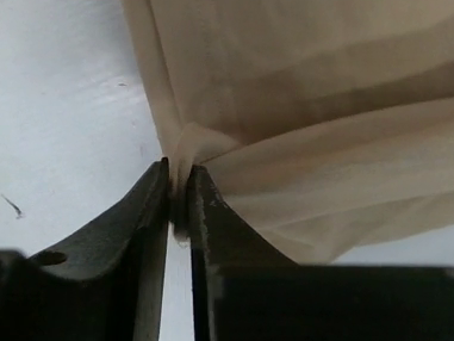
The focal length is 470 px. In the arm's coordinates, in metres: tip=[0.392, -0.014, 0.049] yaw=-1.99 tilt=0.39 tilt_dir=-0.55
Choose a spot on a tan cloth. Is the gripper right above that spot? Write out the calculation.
Tan cloth: pixel (352, 1)
Going straight down, the gripper lands at: (179, 127)
Error right in the picture ≈ 0.062 m
Error up in the picture ≈ 0.046 m
Picture right, in the arm's axes = (cos(yaw), sin(yaw)) = (cos(-1.99), sin(-1.99)) = (-0.407, -0.913)
Picture up, in the arm's axes = (-sin(yaw), cos(yaw)) = (0.913, -0.407)
Move = error right × picture right + error up × picture up = 0.062 × (-0.407, -0.913) + 0.046 × (0.913, -0.407) = (0.017, -0.075) m
Target = tip + move = (0.392, -0.014) + (0.017, -0.075) = (0.409, -0.089) m
Length of the move = √(0.017² + (-0.075)²) = 0.077 m
Lined up (within 0.02 m)? 0.077 ≥ 0.02, so no
